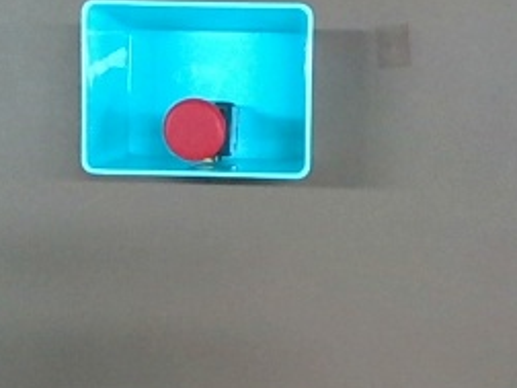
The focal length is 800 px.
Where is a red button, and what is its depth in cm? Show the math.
Location: (193, 124)
Endpoints: (195, 99), (195, 161)
Span in the image = 161 − 99 = 62 px
Actual span ≈ 3.8 cm
Depth = focal length × actual span ÷ span in the image = 800 × 3.8 ÷ 62 = 49.0 cm
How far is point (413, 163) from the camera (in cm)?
56.5
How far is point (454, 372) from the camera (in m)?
0.575
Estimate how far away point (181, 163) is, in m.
0.543
